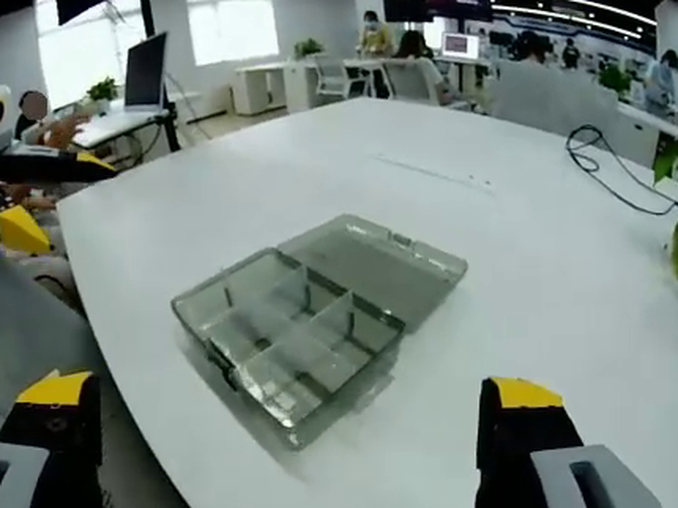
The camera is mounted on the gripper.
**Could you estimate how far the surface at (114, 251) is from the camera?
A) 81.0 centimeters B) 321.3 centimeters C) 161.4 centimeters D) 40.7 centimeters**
D

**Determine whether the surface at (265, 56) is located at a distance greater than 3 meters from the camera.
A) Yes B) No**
A

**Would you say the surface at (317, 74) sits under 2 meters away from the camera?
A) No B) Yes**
A

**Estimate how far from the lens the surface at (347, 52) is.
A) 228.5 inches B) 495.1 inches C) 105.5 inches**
A

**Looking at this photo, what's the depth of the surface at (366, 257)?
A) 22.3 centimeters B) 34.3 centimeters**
B

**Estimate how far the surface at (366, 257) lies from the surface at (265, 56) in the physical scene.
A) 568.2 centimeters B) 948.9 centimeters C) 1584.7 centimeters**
A

